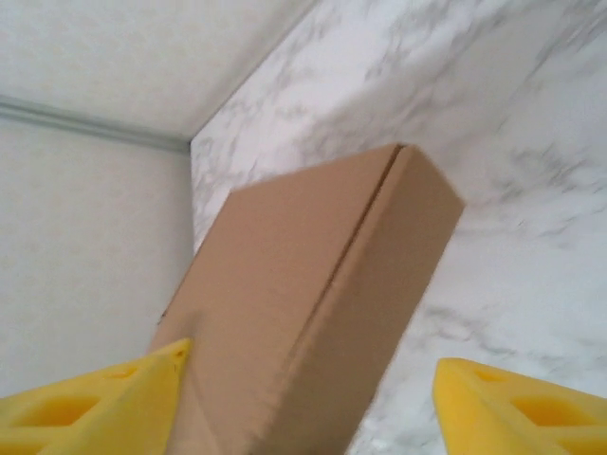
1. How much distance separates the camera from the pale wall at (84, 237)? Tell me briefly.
Maybe 774 mm.
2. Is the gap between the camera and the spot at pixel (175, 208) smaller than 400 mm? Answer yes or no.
No.
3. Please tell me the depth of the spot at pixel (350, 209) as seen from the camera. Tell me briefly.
About 178 mm from the camera.
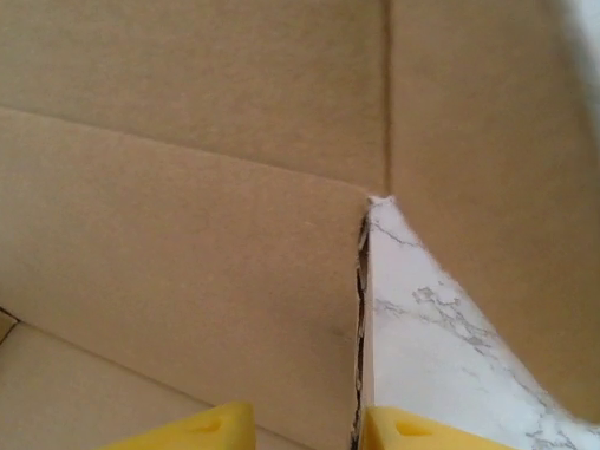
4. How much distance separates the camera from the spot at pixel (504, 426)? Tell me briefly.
Maybe 236 mm.
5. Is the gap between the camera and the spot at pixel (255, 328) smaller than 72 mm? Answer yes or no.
No.
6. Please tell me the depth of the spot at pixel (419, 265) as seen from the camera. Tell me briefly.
About 295 mm from the camera.
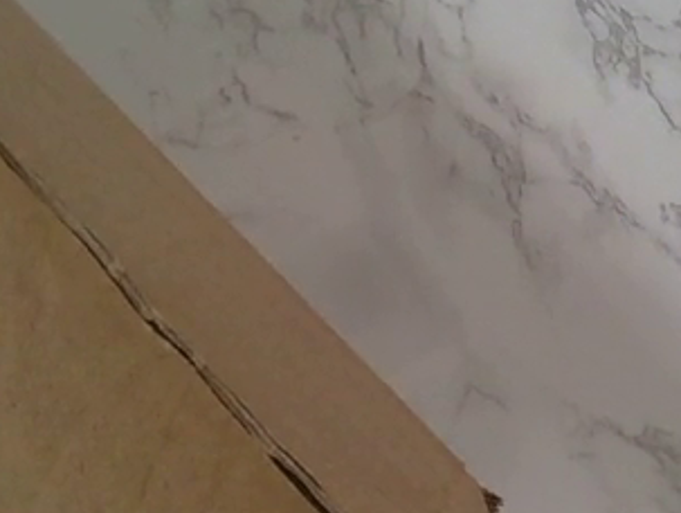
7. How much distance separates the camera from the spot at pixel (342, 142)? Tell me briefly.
Maybe 327 mm.
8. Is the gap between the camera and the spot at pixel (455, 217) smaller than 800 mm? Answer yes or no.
Yes.
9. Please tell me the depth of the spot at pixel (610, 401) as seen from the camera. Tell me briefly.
About 291 mm from the camera.
